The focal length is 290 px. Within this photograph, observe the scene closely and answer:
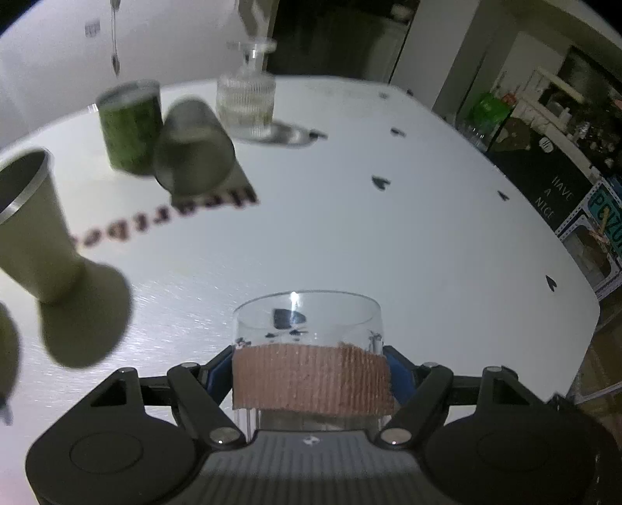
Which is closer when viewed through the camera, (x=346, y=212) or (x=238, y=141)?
(x=346, y=212)

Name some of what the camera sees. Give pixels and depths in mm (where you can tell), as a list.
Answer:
- glass cup (309, 350)
- white table (389, 233): 275 mm

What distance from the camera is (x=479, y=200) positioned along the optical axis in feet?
1.19

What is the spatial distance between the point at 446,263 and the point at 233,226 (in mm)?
208

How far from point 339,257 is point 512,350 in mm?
194

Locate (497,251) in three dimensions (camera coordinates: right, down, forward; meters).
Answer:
(0.230, -0.039, 0.306)

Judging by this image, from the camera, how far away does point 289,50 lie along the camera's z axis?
6.947 feet

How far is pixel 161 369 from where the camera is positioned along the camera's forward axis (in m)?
0.16

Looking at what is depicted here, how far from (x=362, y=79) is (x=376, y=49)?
0.29 metres

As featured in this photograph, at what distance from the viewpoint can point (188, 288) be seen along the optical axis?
200 millimetres

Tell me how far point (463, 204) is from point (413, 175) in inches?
3.13

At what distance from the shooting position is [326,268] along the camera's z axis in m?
0.24

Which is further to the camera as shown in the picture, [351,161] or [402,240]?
[351,161]

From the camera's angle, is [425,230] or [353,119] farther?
[353,119]

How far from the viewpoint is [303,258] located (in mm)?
236

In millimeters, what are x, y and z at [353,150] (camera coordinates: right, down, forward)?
(56, -175, 351)

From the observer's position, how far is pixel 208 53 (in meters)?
0.77

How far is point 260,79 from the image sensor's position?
0.27 metres
